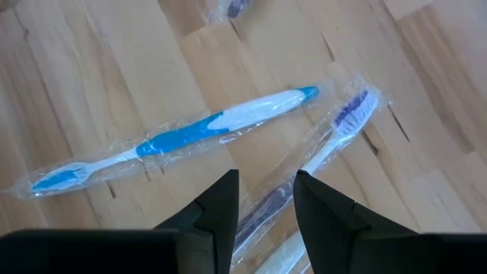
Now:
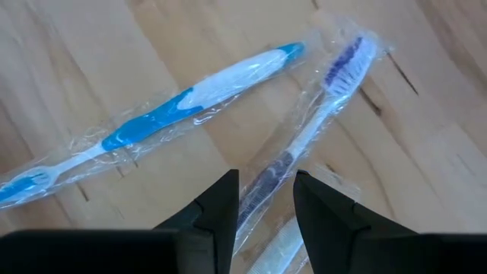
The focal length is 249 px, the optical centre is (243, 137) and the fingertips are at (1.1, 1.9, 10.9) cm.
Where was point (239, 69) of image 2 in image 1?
[263, 102]
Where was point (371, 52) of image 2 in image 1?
[374, 104]
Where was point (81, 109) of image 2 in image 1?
[121, 118]
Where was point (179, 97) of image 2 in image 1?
[210, 119]
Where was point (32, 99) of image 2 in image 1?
[80, 104]
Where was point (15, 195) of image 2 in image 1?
[58, 185]
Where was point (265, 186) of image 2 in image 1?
[275, 203]
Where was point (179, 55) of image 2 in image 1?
[213, 84]
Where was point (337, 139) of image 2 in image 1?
[339, 170]
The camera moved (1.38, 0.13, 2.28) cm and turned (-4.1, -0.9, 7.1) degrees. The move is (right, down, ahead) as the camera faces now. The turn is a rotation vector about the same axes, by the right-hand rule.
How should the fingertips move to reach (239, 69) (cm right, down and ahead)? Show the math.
In image 1: (263, 102)
Lens distortion: small
Without the rotation = (263, 102) rotated by (4.1, 0.9, -7.1) degrees = (262, 81)
Disparity in x = 262 - 239 = 23 px
Pixels from centre = 262 - 243 = 19 px
Depth = (focal length * move right - pixels from centre * move ahead) / disparity = (249 * 1.38 - 19 * 2.28) / 23 = (343.62 - 43.32) / 23 = 300.3 / 23 = 13.1 cm
Right of the camera = (x - centre x) * depth / focal length = (239 - 243) * 13.1 / 249 = -0.2 cm
Down from the camera = (y - centre y) * depth / focal length = (69 - 137) * 13.1 / 249 = -3.6 cm
Offset = (right, down, depth) - fingertips = (-0.2, -3.6, 13.1) - (1.1, 1.9, 10.9) = (-1.3, -5.5, 2.2) cm
Is that point where the fingertips would close? no
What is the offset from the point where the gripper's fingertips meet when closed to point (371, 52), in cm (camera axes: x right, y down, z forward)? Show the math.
In image 1: (374, 104)
Lens distortion: small
Without the rotation = (374, 104) rotated by (4.1, 0.9, -7.1) degrees = (375, 69)
Disparity in y = 69 - 52 = 17 px
Pixels from centre = 69 - 137 = -68 px
Depth = (focal length * move down - pixels from centre * move ahead) / disparity = (249 * 0.13 - (-68) * 2.28) / 17 = (32.37 - (-155.04)) / 17 = 187.41 / 17 = 11.0 cm
Right of the camera = (x - centre x) * depth / focal length = (371 - 243) * 11.0 / 249 = 5.7 cm
Down from the camera = (y - centre y) * depth / focal length = (52 - 137) * 11.0 / 249 = -3.8 cm
Offset = (right, down, depth) - fingertips = (5.7, -3.8, 11.0) - (1.1, 1.9, 10.9) = (4.6, -5.7, 0.1) cm
Is that point where the fingertips would close? no
